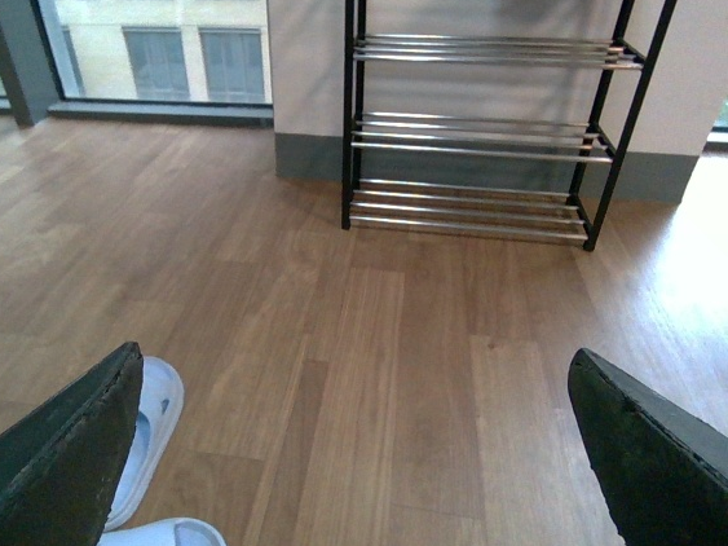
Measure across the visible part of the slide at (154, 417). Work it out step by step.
Real size ≈ 21.0 cm
Opposite edges: (132, 514), (167, 363)
Apparent size = √((167 − 132)² + (514 − 363)²) = 155 px
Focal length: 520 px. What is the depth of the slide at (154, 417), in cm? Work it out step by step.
Depth = focal length × real size ÷ apparent size = 520 × 21.0 ÷ 155 = 70.5 cm
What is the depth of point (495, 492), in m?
0.607
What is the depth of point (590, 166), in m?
1.160
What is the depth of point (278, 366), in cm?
77.8
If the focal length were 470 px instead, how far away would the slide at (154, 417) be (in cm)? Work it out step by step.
Depth = focal length × real size ÷ apparent size = 470 × 21.0 ÷ 155 = 63.7 cm
